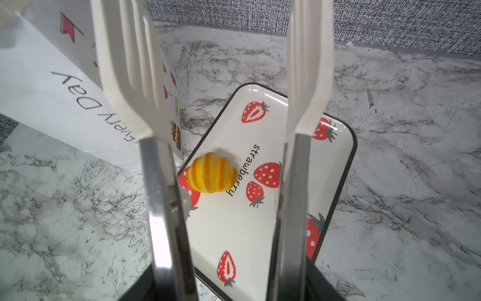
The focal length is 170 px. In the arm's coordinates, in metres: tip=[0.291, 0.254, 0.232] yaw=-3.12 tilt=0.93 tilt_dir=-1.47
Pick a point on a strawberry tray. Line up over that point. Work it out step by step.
Strawberry tray: pixel (247, 234)
Where the gripper would land: (244, 235)
Error right in the picture ≈ 0.006 m
Error up in the picture ≈ 0.000 m
Picture right, in the arm's axes = (cos(yaw), sin(yaw)) = (cos(-3.12), sin(-3.12)) = (-1.000, -0.022)
Picture up, in the arm's axes = (-sin(yaw), cos(yaw)) = (0.022, -1.000)
Move = error right · picture right + error up · picture up = 0.006 · (-1.000, -0.022) + 0.000 · (0.022, -1.000) = (-0.006, 0.000) m
Target = tip + move = (0.291, 0.254) + (-0.006, 0.000) = (0.285, 0.254) m
Length of the move = √((-0.006)² + 0.000²) = 0.006 m
Lined up to begin with (within 0.02 m)? 0.006 < 0.02, so yes
